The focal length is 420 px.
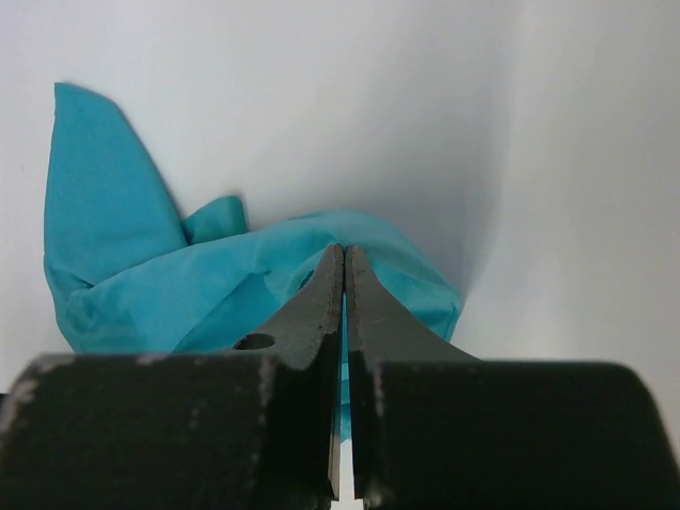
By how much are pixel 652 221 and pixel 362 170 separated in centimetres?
21.5

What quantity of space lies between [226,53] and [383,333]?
45.1 centimetres

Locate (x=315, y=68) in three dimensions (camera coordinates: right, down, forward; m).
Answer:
(-0.024, -0.177, 0.393)

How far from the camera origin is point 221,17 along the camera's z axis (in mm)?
454

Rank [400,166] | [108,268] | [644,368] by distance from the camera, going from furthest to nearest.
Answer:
[108,268] → [400,166] → [644,368]

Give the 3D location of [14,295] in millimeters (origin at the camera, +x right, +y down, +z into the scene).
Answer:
(-456, 56, 571)

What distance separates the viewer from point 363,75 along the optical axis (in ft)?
1.213

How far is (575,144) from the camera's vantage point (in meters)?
0.291

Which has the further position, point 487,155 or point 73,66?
point 73,66

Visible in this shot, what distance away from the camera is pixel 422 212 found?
0.332m

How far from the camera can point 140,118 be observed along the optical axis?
49.7cm

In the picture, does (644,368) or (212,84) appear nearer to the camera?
(644,368)

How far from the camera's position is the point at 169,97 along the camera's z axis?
479 mm

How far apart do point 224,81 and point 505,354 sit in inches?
15.12

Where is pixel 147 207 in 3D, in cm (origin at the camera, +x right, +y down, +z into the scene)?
(-20.9, -5.1, 44.6)

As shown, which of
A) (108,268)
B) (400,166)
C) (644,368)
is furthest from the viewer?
(108,268)

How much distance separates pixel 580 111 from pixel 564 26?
69mm

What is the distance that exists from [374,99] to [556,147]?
155 millimetres

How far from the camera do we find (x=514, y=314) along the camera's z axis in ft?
0.972

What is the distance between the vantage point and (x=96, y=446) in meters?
0.034

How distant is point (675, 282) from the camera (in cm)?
25.8

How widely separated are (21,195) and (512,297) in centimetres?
65.1
